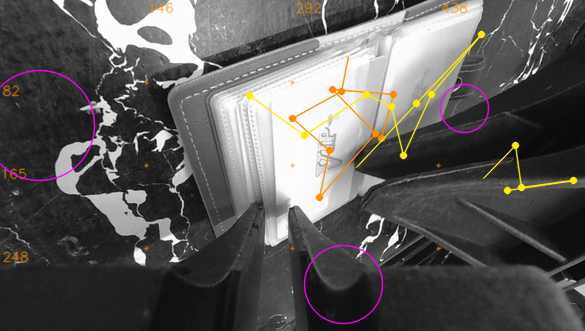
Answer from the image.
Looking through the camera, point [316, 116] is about 12.8 centimetres away.
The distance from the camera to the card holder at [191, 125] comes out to 10.7 centimetres.
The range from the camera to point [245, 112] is 10.9 centimetres.
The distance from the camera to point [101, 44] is 8.9 centimetres.
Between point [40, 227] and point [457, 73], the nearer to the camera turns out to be point [40, 227].
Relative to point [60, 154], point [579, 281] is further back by 4.2 centimetres.
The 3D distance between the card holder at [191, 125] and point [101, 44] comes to 3.4 centimetres.
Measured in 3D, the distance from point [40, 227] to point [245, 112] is 8.0 centimetres.
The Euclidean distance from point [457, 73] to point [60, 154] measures 18.1 centimetres.
